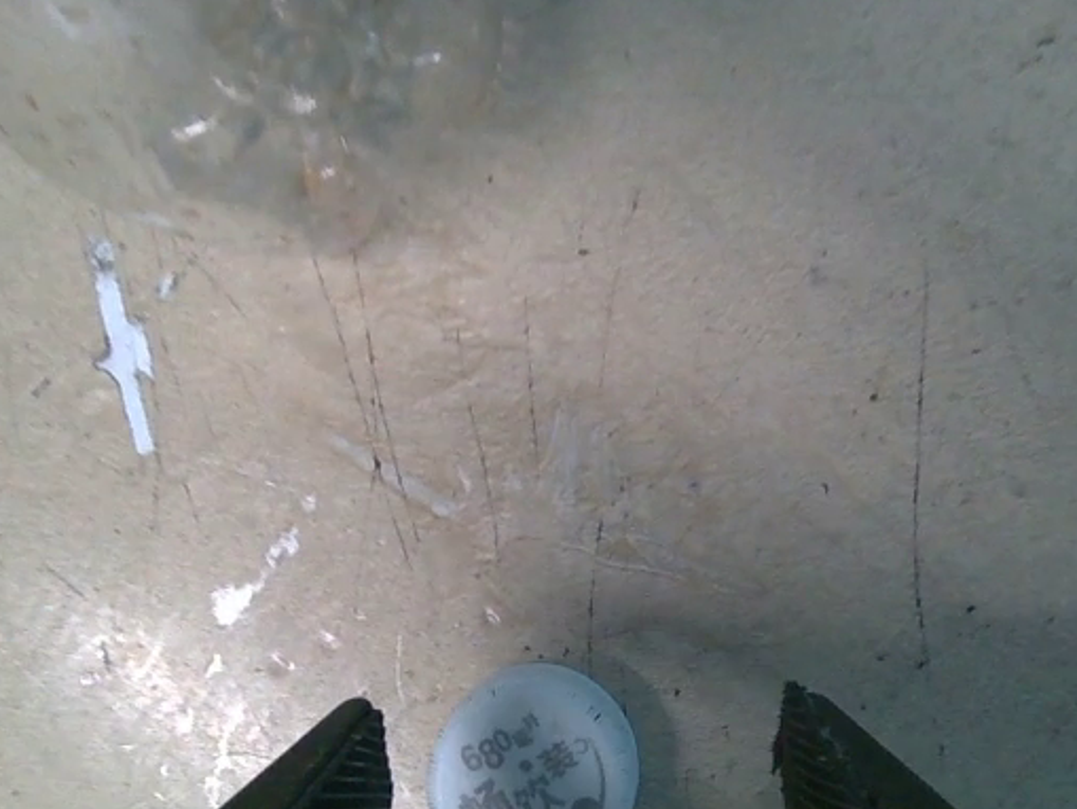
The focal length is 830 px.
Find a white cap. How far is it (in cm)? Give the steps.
Location: (534, 778)
Edges: (436, 742), (631, 807)
Apparent span = √((631 - 436)² + (807 - 742)²) = 206 px
Physical span ≈ 2.9 cm
Depth = focal length · physical span / apparent span = 830 · 2.9 / 206 = 11.7 cm
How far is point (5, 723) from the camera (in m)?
0.133
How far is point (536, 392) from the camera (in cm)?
13.2
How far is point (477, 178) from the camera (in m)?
0.136
